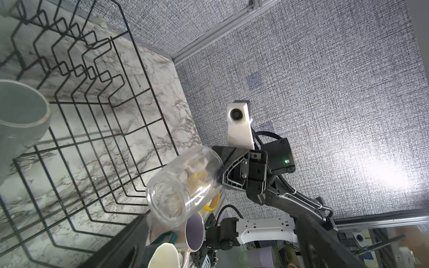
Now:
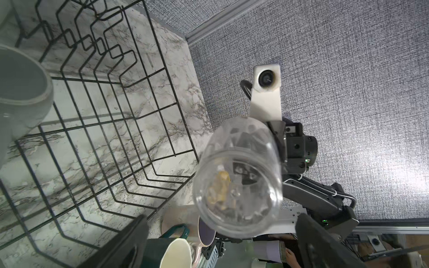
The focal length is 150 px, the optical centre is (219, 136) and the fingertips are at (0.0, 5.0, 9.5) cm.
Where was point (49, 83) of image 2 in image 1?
[48, 108]
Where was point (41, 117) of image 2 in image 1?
[39, 137]
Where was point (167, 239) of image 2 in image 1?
[155, 245]
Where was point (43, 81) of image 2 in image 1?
[44, 107]
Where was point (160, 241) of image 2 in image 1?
[148, 246]
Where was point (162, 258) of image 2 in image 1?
[150, 261]
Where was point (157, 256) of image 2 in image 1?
[146, 261]
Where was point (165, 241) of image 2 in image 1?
[153, 247]
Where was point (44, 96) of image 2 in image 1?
[44, 119]
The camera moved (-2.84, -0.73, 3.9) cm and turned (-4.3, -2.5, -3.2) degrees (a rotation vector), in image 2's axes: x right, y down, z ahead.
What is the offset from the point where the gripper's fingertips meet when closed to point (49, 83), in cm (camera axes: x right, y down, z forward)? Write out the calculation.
Match in image 1: (48, 108)
Lens distortion: small
Without the rotation = (48, 108) rotated by (4.3, 2.5, 3.2) degrees = (61, 89)
Disparity in x = 61 - 49 = 12 px
Pixels from centre = 61 - 219 = -158 px
Depth = (focal length * move right - pixels from centre * move ahead) / disparity = (150 * (-2.84) - (-158) * 3.9) / 12 = (-426 - (-616.2)) / 12 = 190.2 / 12 = 15.8 cm
Right of the camera: about -18.0 cm
Down from the camera: about -5.2 cm
From the fingertips = (right, down, depth) - fingertips = (-18.0, -5.2, 15.8) - (0.0, 5.0, 9.5) = (-18.0, -10.2, 6.3) cm
Would the fingertips close on that exact spot? no
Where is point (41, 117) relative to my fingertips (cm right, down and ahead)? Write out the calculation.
Match in image 1: (39, 137)
Lens distortion: small
Without the rotation = (39, 137) rotated by (4.3, 2.5, 3.2) degrees = (54, 117)
Disparity in x = 54 - 41 = 13 px
Pixels from centre = 54 - 219 = -165 px
Depth = (focal length * move right - pixels from centre * move ahead) / disparity = (150 * (-2.84) - (-165) * 3.9) / 13 = (-426 - (-643.5)) / 13 = 217.5 / 13 = 16.7 cm
Right of the camera = (x - centre x) * depth / focal length = (41 - 219) * 16.7 / 150 = -19.8 cm
Down from the camera = (y - centre y) * depth / focal length = (117 - 136) * 16.7 / 150 = -2.1 cm
From the fingertips = (right, down, depth) - fingertips = (-19.8, -2.1, 16.7) - (0.0, 5.0, 9.5) = (-19.8, -7.1, 7.2) cm
Would the fingertips close on that exact spot? no
